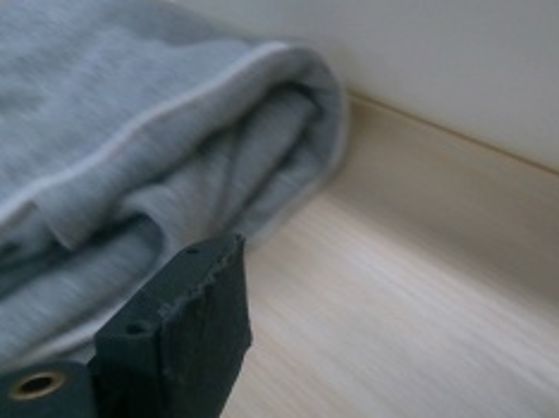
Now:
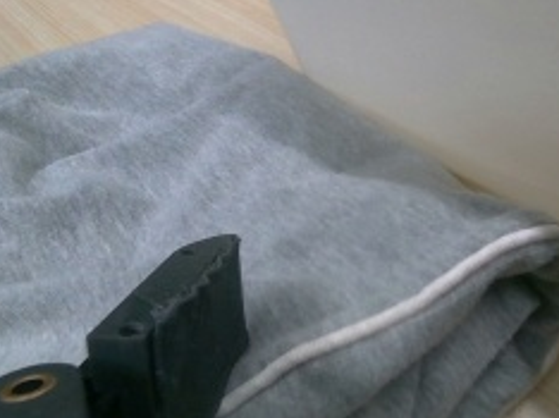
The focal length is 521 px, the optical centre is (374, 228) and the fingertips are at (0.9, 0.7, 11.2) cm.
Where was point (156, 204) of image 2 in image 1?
[50, 97]
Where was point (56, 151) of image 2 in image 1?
out of view
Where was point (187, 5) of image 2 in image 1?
out of view
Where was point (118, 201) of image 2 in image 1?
[18, 98]
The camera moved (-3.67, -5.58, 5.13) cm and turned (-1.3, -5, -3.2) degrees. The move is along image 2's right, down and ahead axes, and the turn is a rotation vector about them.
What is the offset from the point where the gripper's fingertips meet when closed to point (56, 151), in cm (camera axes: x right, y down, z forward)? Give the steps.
In image 1: out of view, so can't triangulate
Estimated depth ≈ 18.1 cm
Right of the camera = (x - centre x) · depth / focal length = (56 - 374) · 18.1 / 521 = -11.0 cm
Down from the camera = (y - centre y) · depth / focal length = (151 - 228) · 18.1 / 521 = -2.7 cm
From the fingertips = (right, down, depth) - fingertips = (-11.0, -2.7, 18.1) - (0.9, 0.7, 11.2) = (-11.9, -3.4, 6.9) cm
Between the fingers? no
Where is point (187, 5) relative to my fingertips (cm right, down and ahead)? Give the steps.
In image 1: out of view, so can't triangulate
Estimated depth ≈ 25.7 cm
Right of the camera = (x - centre x) · depth / focal length = (187 - 374) · 25.7 / 521 = -9.2 cm
Down from the camera = (y - centre y) · depth / focal length = (5 - 228) · 25.7 / 521 = -11.0 cm
From the fingertips = (right, down, depth) - fingertips = (-9.2, -11.0, 25.7) - (0.9, 0.7, 11.2) = (-10.1, -11.7, 14.5) cm
Between the fingers? no
